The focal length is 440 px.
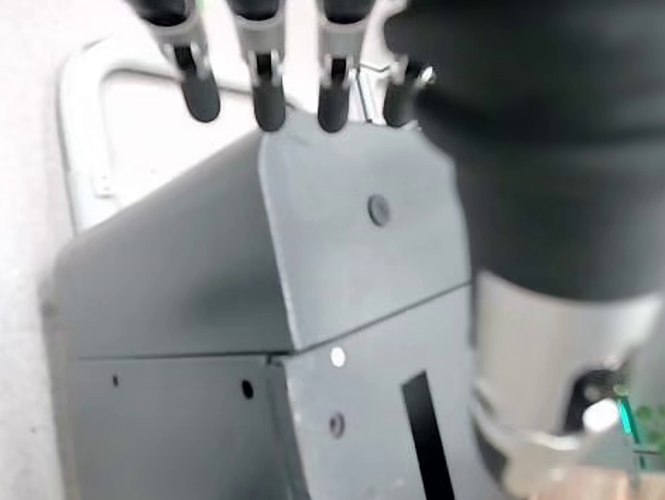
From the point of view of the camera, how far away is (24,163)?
1.703 feet

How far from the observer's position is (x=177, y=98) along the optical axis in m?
0.704

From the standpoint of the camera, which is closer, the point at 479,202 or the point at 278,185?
the point at 479,202

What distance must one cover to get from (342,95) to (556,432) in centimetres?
12.3

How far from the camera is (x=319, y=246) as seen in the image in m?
0.246

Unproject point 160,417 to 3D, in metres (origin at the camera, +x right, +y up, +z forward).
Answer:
(-0.118, -0.114, 0.296)

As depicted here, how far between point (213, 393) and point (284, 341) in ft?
0.225

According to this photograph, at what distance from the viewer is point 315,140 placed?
0.879 feet

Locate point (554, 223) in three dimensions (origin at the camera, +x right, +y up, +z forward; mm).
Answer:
(33, 4, 67)

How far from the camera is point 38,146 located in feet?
1.756

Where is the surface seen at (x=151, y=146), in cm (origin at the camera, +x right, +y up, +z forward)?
(-26.5, 15.2, 64.8)

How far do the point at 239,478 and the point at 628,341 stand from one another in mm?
218

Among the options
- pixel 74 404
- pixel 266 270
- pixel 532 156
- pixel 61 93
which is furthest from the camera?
pixel 61 93

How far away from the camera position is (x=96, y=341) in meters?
0.370

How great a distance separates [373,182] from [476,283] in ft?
0.739

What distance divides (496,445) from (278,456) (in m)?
0.141

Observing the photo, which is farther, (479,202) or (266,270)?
(266,270)

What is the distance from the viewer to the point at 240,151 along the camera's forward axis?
0.808 feet

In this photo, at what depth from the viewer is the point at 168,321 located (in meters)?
0.289

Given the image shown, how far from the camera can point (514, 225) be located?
0.070m

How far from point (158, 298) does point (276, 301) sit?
0.119 meters

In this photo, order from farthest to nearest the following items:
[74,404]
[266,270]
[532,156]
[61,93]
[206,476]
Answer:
[61,93]
[74,404]
[206,476]
[266,270]
[532,156]
